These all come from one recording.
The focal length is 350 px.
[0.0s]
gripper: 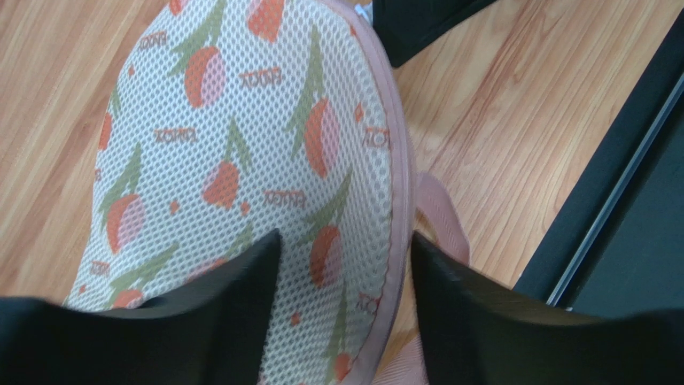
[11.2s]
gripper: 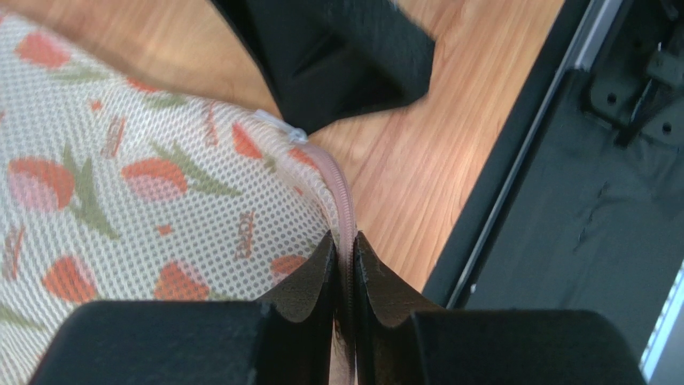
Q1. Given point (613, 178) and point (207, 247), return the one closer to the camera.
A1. Out of point (613, 178) and point (207, 247), closest to the camera is point (207, 247).

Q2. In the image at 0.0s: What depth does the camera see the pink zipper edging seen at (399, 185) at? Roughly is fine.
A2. The pink zipper edging seen at (399, 185) appears at a camera distance of 0.11 meters.

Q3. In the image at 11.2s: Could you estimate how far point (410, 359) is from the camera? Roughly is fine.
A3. Point (410, 359) sits 0.04 meters from the camera.

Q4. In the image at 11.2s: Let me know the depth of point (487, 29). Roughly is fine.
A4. The camera is separated from point (487, 29) by 0.22 meters.

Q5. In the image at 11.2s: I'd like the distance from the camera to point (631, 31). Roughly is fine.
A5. The distance between the lens and point (631, 31) is 0.22 meters.

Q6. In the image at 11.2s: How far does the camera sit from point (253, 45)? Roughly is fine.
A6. The distance between the lens and point (253, 45) is 0.11 meters.

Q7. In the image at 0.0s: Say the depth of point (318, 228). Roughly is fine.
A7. Point (318, 228) sits 0.14 meters from the camera.

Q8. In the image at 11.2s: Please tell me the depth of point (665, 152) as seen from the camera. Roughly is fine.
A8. Point (665, 152) is at a depth of 0.22 meters.

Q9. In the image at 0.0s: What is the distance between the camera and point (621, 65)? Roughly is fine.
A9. The camera sees point (621, 65) at a depth of 0.18 meters.

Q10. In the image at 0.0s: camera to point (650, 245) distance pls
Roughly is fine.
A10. Point (650, 245) is at a depth of 0.17 meters.

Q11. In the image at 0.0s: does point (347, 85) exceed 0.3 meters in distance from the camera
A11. no

